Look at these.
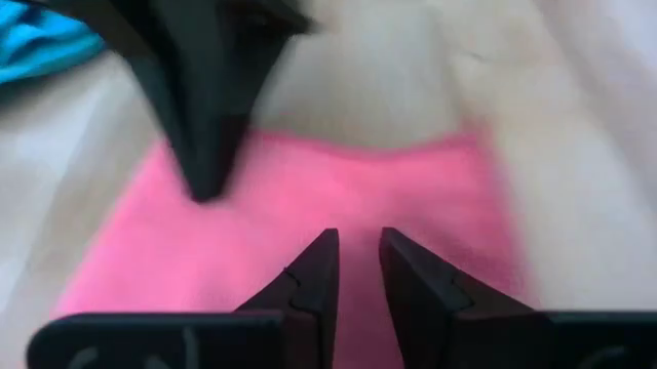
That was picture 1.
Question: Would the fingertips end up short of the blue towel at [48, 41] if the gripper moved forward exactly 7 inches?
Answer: no

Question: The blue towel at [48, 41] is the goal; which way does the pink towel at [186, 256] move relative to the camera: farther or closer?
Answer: farther

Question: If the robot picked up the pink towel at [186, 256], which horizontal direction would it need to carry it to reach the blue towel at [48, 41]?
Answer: left

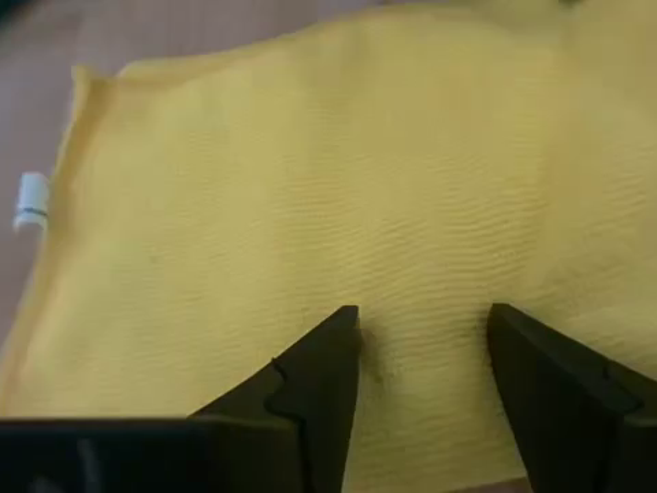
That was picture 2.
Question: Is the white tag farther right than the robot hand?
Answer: no

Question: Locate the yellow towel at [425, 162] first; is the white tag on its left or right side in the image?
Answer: left

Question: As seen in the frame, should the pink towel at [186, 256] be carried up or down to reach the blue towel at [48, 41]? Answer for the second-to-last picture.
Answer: up

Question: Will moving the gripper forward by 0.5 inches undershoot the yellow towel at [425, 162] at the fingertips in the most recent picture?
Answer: yes

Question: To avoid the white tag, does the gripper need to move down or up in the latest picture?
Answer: down

